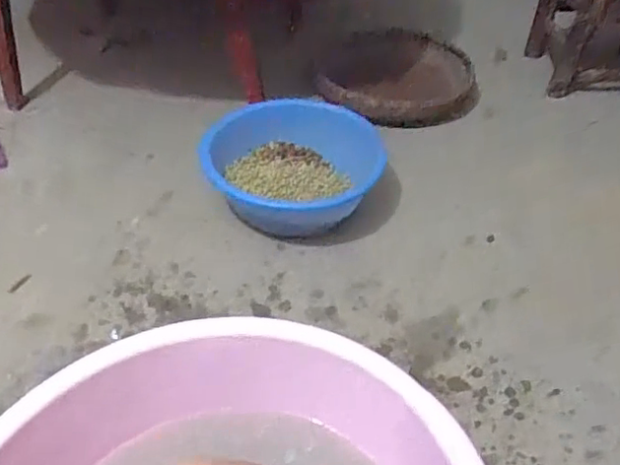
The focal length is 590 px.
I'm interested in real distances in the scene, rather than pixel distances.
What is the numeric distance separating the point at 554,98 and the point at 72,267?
1238 mm

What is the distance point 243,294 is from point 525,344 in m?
0.491

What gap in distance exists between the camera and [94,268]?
3.588 ft

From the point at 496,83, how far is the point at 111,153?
1.065 m

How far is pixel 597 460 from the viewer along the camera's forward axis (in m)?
0.824

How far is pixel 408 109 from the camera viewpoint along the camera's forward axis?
54.60 inches

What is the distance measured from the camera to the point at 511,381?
3.048 ft

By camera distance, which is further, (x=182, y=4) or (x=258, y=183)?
(x=182, y=4)

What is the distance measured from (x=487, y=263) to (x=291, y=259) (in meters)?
0.365

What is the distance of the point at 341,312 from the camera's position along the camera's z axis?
3.349ft

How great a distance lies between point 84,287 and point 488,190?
0.801 m

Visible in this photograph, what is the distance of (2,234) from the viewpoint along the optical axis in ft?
3.750

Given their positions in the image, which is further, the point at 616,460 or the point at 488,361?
the point at 488,361

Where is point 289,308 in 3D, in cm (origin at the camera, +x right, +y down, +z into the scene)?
(-3.5, 13.3, 102.8)

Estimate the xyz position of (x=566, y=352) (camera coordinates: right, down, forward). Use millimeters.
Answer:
(425, 199, 963)

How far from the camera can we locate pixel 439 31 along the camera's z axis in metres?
1.762

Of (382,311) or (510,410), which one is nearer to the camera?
(510,410)

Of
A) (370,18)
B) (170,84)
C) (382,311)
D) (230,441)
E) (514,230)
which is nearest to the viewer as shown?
(230,441)

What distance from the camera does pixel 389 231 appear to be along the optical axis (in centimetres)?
118.6

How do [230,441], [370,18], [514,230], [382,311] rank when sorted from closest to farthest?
[230,441] < [382,311] < [514,230] < [370,18]

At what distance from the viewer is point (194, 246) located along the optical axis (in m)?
1.139

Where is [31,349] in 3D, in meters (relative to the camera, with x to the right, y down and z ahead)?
(-0.443, 0.186, 0.959)

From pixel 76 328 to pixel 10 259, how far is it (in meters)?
0.220
